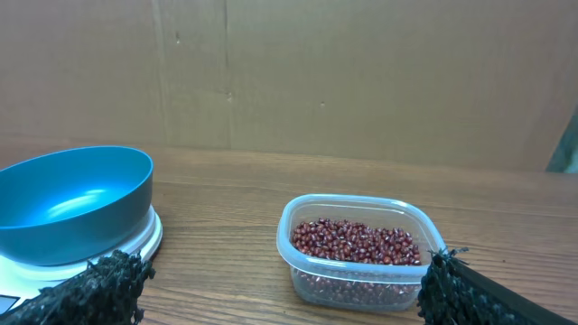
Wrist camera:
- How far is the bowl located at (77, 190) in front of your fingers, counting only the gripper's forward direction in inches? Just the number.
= 9.9
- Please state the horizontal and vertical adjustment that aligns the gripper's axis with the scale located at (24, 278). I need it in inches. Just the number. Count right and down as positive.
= -9.9, +5.8
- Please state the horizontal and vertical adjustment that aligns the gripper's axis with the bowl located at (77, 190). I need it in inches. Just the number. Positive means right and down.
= -10.7, +4.7
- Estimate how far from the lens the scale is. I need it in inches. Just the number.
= 10.9
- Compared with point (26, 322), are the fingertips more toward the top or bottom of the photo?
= top
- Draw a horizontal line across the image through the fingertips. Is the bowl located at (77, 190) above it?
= yes
